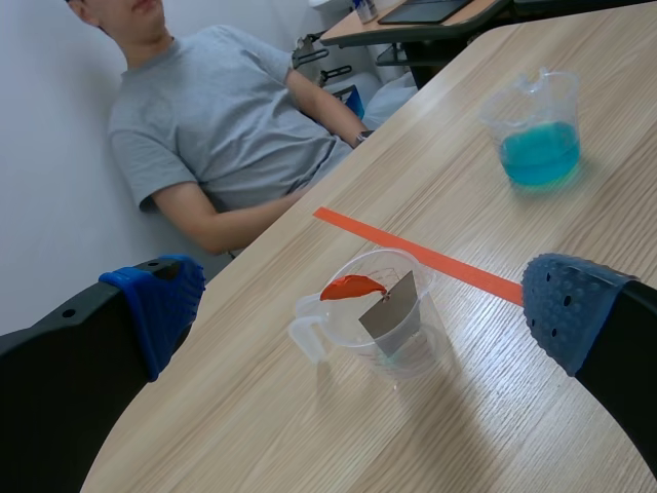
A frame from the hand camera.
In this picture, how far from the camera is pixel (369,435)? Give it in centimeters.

32.8 centimetres.

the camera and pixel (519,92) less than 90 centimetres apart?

Yes.

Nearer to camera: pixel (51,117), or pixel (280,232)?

Pixel (280,232).

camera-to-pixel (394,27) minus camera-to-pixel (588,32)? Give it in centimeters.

44.2 centimetres.

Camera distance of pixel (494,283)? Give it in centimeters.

37.4 centimetres.

